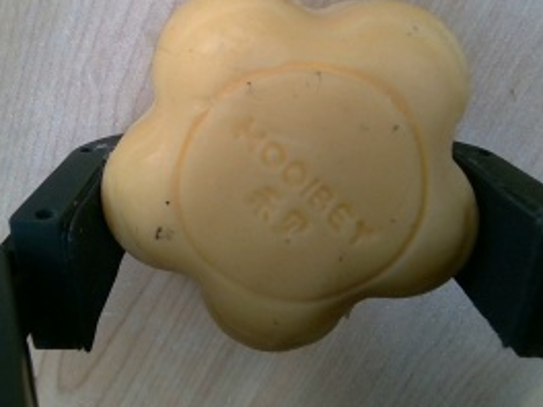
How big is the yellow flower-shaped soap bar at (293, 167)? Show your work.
Physical size ≈ 5.4 cm
Edge pixels: (107, 167), (455, 167)
Apparent size = 455 - 107 = 348 px
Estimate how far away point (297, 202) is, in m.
0.063
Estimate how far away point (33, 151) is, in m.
0.105
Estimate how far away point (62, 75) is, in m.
0.100
